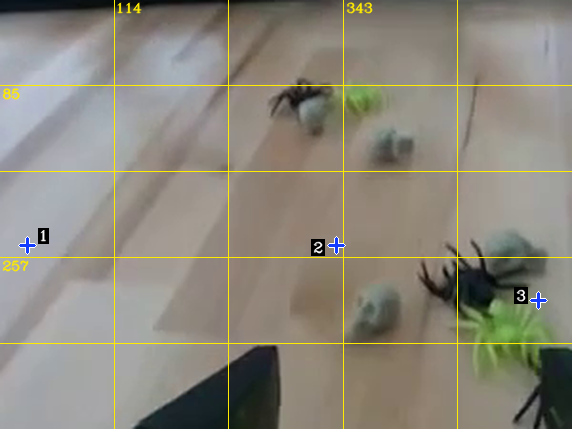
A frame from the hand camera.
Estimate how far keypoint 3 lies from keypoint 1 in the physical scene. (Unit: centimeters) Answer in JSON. {"result_cm": 19.6}
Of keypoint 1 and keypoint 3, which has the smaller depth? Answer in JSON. {"result": "keypoint 3"}
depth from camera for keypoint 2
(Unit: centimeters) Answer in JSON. {"result_cm": 22.3}
